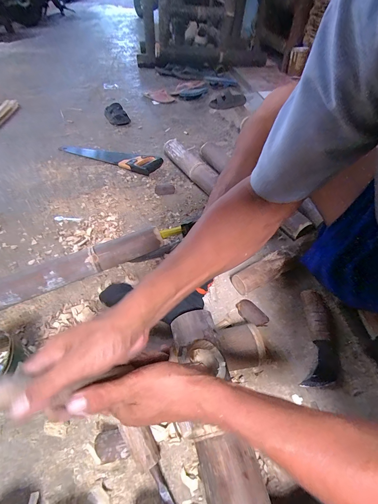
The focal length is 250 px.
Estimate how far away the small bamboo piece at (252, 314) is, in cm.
57.8
